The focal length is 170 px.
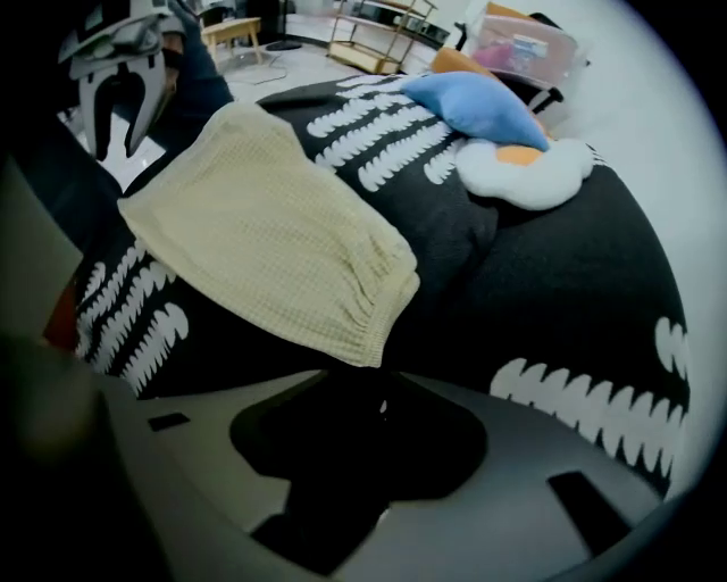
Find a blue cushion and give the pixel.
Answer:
(470, 102)

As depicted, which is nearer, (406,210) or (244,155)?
(244,155)

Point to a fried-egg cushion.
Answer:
[521,166]

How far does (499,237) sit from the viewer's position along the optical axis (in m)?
0.246

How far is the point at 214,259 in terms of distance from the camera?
14.0cm

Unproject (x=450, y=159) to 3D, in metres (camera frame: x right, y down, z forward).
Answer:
(0.170, -0.250, 0.268)

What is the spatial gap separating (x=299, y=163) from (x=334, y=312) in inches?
6.87

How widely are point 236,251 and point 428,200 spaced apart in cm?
27.7

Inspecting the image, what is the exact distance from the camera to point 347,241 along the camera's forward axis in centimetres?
17.5

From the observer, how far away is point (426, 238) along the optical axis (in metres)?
0.245

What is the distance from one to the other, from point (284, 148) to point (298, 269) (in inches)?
5.92

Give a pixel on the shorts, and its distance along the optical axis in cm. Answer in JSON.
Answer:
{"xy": [262, 239], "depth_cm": 15.6}

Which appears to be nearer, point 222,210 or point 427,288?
point 222,210

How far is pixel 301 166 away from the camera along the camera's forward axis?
6.56 inches

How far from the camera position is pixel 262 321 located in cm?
14.4

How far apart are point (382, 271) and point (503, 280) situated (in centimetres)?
15.5

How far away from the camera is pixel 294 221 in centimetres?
16.5

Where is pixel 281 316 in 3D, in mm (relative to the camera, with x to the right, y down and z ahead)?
(-77, 27, 150)

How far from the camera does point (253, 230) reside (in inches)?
6.08
